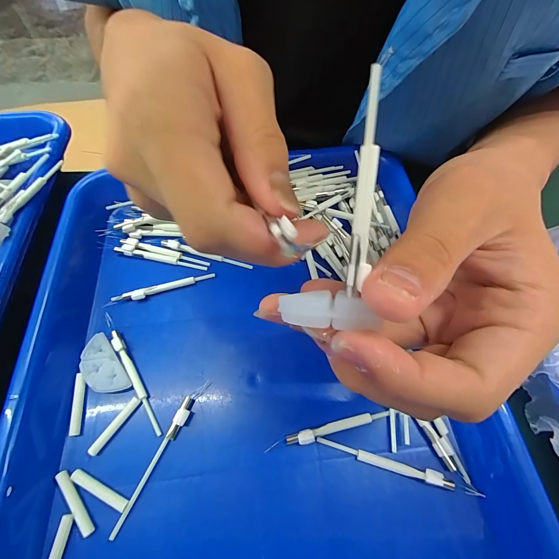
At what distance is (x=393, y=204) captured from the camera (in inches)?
8.82

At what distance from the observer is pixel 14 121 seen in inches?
10.21

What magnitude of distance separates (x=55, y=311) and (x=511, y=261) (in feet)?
0.76

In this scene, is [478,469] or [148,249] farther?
[148,249]

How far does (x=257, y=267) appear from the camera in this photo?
0.21 meters

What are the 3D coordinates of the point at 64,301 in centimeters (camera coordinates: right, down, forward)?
(-13.5, 1.4, 19.0)

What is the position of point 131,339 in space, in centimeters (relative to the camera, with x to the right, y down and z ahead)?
(-9.5, 3.9, 19.6)

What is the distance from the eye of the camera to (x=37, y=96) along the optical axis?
146.1 cm

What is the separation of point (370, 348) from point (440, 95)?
179mm

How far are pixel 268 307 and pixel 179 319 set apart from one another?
0.11 m

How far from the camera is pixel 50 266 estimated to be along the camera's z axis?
0.19m

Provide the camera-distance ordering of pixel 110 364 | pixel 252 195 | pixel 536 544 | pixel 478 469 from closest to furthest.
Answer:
pixel 252 195 < pixel 536 544 < pixel 478 469 < pixel 110 364

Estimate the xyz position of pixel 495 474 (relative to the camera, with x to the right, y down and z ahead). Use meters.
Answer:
(0.104, 0.093, 0.146)

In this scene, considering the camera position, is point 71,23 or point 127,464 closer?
point 127,464

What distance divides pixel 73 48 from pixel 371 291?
2.25 m

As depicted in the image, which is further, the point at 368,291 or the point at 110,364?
the point at 110,364

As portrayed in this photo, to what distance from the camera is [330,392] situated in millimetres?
173

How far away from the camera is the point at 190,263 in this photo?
8.65 inches

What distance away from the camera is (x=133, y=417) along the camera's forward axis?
0.17m

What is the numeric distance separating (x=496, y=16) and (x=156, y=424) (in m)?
0.27

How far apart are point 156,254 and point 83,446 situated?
4.86 inches

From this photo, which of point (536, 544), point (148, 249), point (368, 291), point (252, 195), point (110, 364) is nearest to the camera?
point (368, 291)

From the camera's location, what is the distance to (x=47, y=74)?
1.53 m
